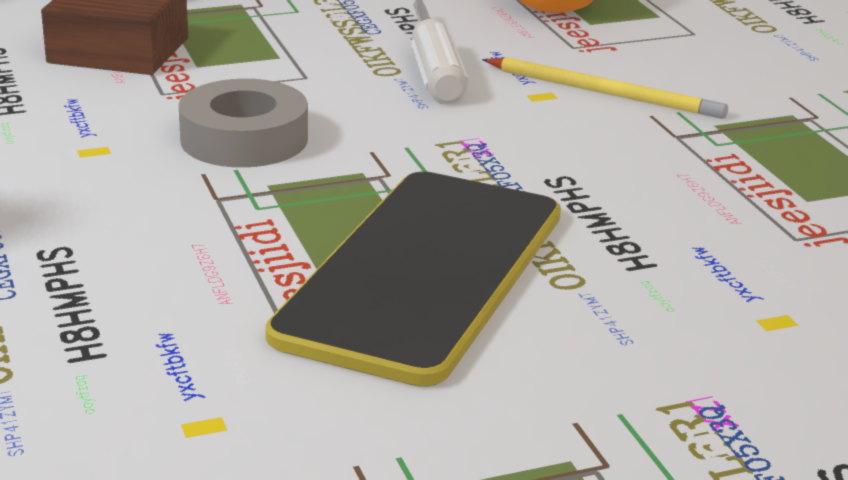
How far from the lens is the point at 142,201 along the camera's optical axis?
0.694 metres

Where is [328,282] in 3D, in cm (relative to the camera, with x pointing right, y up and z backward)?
(-3.8, -1.7, -62.0)

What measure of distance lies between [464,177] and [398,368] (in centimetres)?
17.5

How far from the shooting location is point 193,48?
85.4 centimetres

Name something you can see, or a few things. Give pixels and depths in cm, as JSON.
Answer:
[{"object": "block", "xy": [114, 33], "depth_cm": 81.1}, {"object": "phone", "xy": [416, 279], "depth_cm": 62.4}]

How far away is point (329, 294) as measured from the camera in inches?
24.09

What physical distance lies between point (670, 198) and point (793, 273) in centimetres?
7.9

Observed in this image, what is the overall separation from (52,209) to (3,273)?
0.057m

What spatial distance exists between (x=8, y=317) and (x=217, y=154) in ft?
0.503

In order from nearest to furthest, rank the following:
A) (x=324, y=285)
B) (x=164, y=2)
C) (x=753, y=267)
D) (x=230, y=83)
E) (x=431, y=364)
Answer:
(x=431, y=364), (x=324, y=285), (x=753, y=267), (x=230, y=83), (x=164, y=2)

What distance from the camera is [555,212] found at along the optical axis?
0.680 metres

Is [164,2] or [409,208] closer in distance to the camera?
[409,208]

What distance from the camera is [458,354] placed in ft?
1.908

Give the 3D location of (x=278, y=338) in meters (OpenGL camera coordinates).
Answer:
(-0.055, -0.037, -0.586)

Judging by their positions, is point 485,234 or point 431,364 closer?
point 431,364

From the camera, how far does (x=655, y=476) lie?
1.734 feet

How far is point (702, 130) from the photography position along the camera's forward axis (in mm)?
778

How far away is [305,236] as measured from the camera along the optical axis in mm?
670
